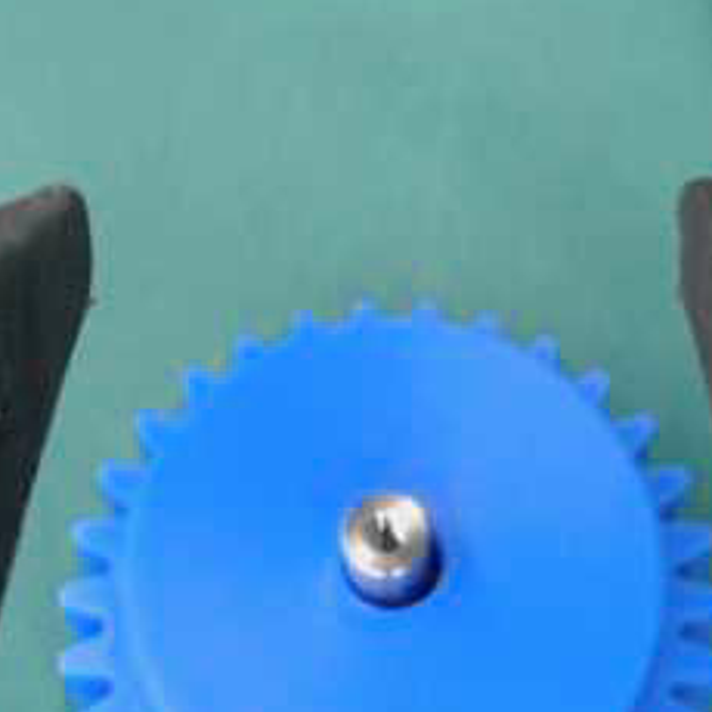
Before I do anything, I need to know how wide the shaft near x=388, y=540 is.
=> around 1.2 centimeters
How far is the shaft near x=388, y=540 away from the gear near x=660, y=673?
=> around 3.7 centimeters
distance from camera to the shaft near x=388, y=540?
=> around 24.5 centimeters
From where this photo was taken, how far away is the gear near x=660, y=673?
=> around 24.6 centimeters
